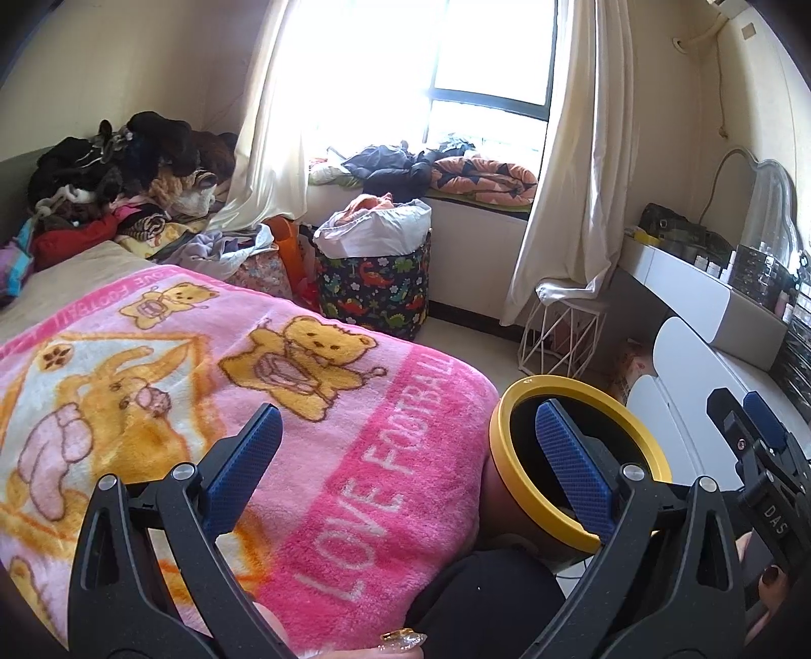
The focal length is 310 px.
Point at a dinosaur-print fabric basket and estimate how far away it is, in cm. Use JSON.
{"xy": [381, 294], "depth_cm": 128.2}
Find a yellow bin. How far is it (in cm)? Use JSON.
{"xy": [525, 502], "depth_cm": 22.6}
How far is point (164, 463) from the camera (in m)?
0.208
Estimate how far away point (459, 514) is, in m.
0.270
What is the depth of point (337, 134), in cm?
200.6
